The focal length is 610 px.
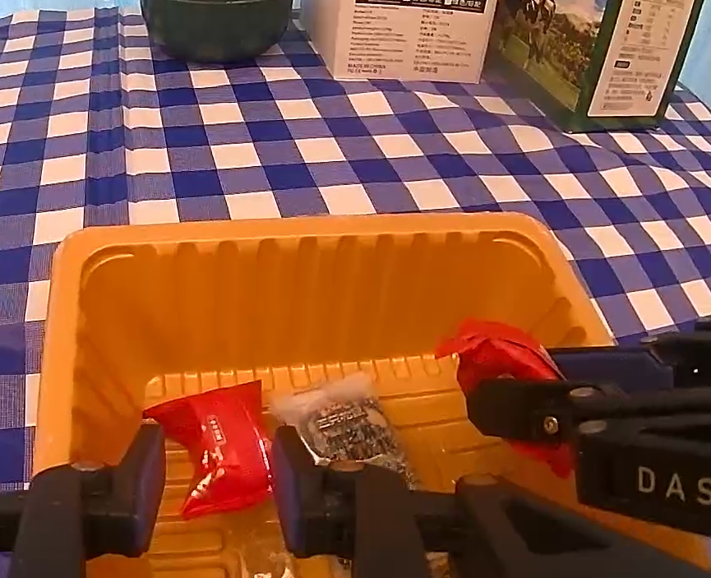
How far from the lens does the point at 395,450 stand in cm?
23.0

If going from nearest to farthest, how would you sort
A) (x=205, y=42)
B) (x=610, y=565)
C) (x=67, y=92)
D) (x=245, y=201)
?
(x=610, y=565) < (x=245, y=201) < (x=67, y=92) < (x=205, y=42)

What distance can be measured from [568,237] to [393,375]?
165mm

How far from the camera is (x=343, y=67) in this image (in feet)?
1.52

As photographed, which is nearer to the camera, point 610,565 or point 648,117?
point 610,565

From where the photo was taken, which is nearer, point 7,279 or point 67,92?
point 7,279

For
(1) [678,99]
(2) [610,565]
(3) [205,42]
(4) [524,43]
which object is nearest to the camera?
(2) [610,565]

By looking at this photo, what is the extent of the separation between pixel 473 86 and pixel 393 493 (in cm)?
46.0

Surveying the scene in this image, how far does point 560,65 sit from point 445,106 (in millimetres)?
107

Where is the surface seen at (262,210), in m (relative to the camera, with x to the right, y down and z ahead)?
(-0.051, -0.044, 0.339)

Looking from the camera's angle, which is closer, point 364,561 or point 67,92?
point 364,561

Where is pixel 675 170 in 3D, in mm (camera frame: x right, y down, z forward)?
(275, -96, 462)

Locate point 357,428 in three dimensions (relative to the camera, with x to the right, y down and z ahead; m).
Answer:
(0.002, 0.053, 0.234)

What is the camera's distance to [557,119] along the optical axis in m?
0.47

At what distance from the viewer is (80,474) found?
8.9 centimetres

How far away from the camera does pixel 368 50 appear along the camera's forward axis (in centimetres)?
45.7

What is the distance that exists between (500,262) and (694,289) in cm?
19.0

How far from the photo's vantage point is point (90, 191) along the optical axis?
32.6cm

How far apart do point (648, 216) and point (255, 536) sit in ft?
1.15

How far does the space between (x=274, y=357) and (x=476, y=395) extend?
10.2 centimetres

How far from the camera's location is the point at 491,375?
0.20m

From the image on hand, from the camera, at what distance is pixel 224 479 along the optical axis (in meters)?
0.20

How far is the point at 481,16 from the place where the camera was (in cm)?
45.8
